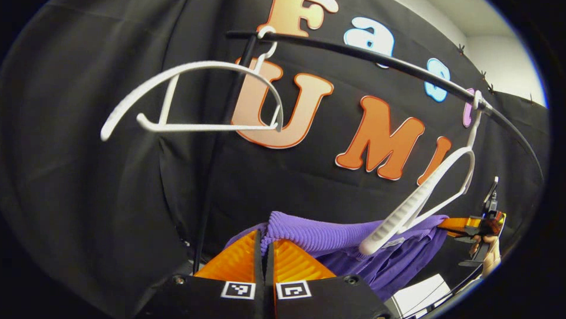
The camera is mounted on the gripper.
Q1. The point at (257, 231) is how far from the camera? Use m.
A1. 0.130 m

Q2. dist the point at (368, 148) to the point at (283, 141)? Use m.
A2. 0.305 m

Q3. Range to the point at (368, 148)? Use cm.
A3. 62.1 cm

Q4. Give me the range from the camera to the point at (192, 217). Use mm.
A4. 804 mm

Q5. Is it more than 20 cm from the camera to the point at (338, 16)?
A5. yes

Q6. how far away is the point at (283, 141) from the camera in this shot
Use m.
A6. 0.586 m

